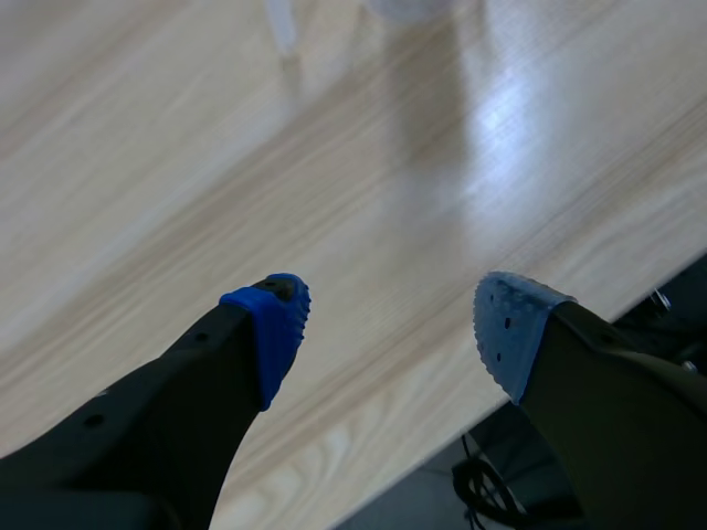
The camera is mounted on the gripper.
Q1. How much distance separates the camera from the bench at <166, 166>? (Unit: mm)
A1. Looks like 292 mm.

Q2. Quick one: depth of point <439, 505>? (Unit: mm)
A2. 791 mm.

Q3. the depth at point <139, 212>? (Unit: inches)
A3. Looks like 11.3 in.

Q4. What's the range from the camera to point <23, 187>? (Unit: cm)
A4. 32.9 cm.

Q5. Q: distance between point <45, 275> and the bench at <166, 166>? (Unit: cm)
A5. They're about 11.3 cm apart.

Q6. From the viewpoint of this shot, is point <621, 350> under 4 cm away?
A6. Nope.

